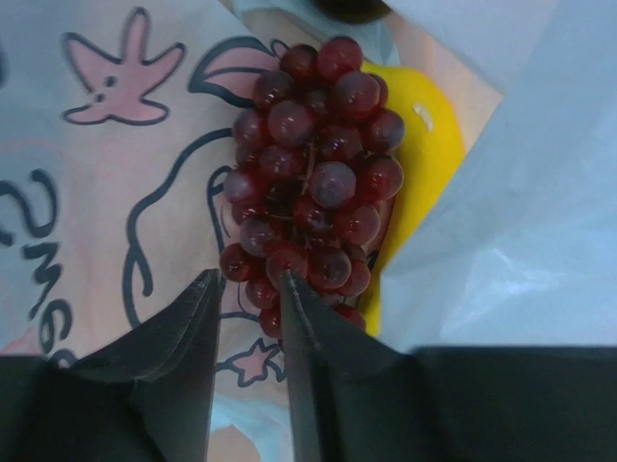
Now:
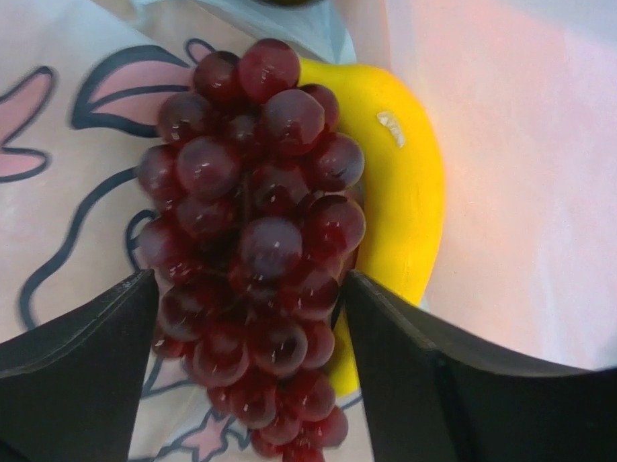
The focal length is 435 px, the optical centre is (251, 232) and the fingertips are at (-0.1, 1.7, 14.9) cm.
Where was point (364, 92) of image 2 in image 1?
[404, 87]
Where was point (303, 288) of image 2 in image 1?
[353, 218]
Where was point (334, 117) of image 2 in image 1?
[385, 97]
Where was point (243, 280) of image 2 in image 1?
[305, 214]
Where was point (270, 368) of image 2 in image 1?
[321, 284]
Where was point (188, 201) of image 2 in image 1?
[270, 149]
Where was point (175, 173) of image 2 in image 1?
[264, 126]
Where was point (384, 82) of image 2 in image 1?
[421, 82]
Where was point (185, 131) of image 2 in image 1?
[274, 96]
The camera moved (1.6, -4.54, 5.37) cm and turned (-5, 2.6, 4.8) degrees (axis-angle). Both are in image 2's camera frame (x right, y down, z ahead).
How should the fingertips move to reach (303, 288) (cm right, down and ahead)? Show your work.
In image 1: (353, 218)
Lens distortion: small
Corrected for the turn = (353, 218) rotated by (5, -2.6, -4.8) degrees = (330, 172)
Disparity in y = 172 − 288 = -116 px
Pixels from centre = 172 − 232 = -60 px
Depth = (focal length × move down − pixels from centre × move ahead) / disparity = (435 × (-4.54) − (-60) × 5.37) / (-116) = (-1974.9 − (-322.2)) / (-116) = -1652.7 / (-116) = 14.2 cm
Right of the camera = (x − centre x) × depth / focal length = (303 − 251) × 14.2 / 435 = 1.7 cm
Down from the camera = (y − centre y) × depth / focal length = (288 − 232) × 14.2 / 435 = 1.8 cm
From the fingertips = (right, down, depth) − fingertips = (1.7, 1.8, 14.2) − (-0.1, 1.7, 14.9) = (1.8, 0.1, -0.7) cm
Between the fingers? yes
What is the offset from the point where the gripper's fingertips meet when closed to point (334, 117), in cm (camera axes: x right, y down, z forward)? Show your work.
In image 1: (385, 97)
Lens distortion: small
Corrected for the turn = (385, 97) rotated by (5, -2.6, -4.8) degrees = (354, 46)
Disparity in y = 46 − 117 = -71 px
Pixels from centre = 46 − 232 = -186 px
Depth = (focal length × move down − pixels from centre × move ahead) / disparity = (435 × (-4.54) − (-186) × 5.37) / (-71) = (-1974.9 − (-998.82)) / (-71) = -976.08 / (-71) = 13.7 cm
Right of the camera = (x − centre x) × depth / focal length = (334 − 251) × 13.7 / 435 = 2.6 cm
Down from the camera = (y − centre y) × depth / focal length = (117 − 232) × 13.7 / 435 = -3.6 cm
From the fingertips = (right, down, depth) − fingertips = (2.6, -3.6, 13.7) − (-0.1, 1.7, 14.9) = (2.7, -5.3, -1.2) cm
Between the fingers? no
